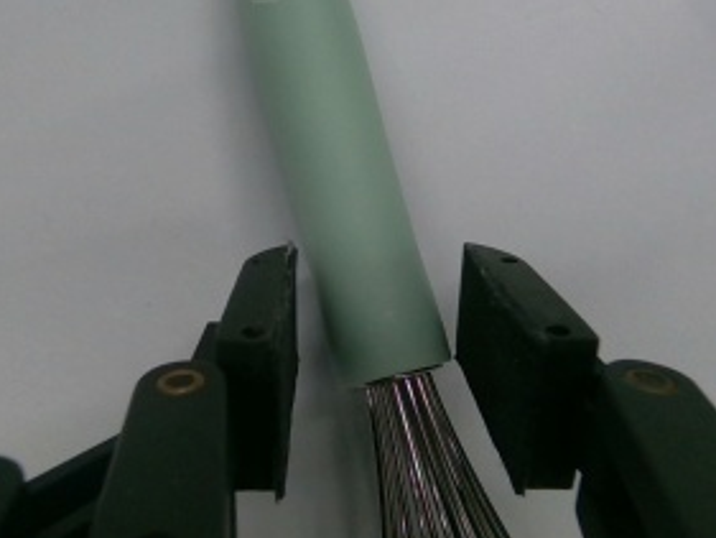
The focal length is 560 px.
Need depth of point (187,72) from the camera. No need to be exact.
about 13 cm

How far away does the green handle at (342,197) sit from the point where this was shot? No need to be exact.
about 11 cm

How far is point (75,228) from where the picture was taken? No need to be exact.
about 12 cm

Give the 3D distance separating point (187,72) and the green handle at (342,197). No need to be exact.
about 6 cm

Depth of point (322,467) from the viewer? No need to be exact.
about 12 cm

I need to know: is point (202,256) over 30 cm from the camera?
no

